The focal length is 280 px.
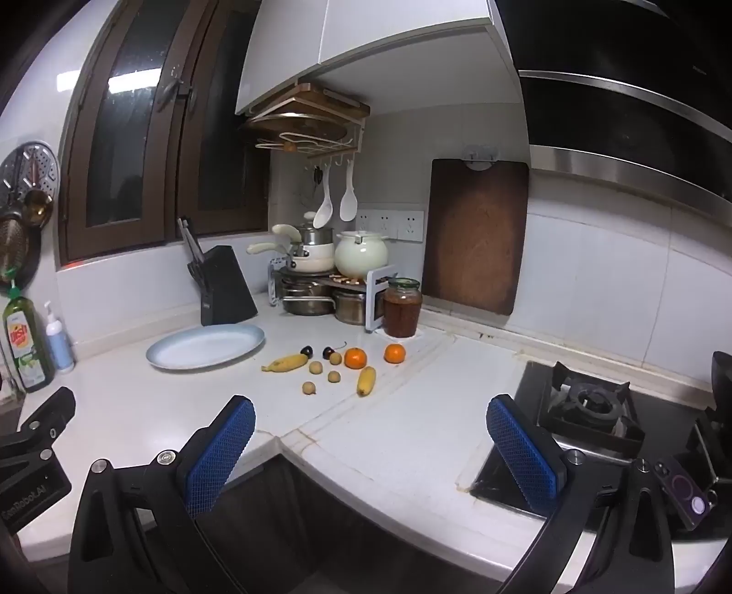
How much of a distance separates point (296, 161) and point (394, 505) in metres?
1.04

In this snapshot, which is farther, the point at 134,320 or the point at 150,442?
the point at 134,320

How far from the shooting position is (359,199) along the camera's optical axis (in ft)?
2.94

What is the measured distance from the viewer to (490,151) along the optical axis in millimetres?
596

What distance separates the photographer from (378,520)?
10.73 inches

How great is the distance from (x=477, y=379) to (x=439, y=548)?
1.252ft

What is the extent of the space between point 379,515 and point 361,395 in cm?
24.5

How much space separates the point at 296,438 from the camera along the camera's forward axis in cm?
37.7

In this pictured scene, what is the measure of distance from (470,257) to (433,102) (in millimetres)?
467

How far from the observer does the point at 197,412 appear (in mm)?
395

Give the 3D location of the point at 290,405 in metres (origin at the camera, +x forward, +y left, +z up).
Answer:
(0.452, 0.135, -0.156)

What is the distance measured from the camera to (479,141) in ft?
1.99

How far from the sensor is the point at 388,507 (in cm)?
27.2

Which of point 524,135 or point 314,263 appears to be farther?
point 314,263

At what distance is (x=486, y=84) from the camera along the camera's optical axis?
1.481 feet

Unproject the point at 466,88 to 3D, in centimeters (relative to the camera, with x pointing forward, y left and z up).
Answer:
(49.8, -23.7, 55.4)

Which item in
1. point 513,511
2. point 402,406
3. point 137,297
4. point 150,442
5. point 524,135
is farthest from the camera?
point 137,297
